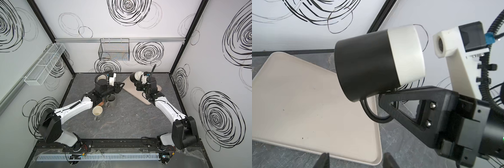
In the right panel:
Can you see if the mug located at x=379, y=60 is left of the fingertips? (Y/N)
N

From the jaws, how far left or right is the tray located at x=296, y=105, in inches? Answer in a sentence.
The left-right offset of the tray located at x=296, y=105 with respect to the end effector is 6.2 inches left.

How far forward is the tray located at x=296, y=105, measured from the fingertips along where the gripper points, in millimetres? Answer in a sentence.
Measured along the approach axis, the fingertips are short of the tray located at x=296, y=105 by 257 millimetres.

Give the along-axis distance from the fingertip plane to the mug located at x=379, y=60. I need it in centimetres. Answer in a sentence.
The forward offset of the mug located at x=379, y=60 from the gripper's fingertips along the gripper's pointing direction is 9.9 centimetres.

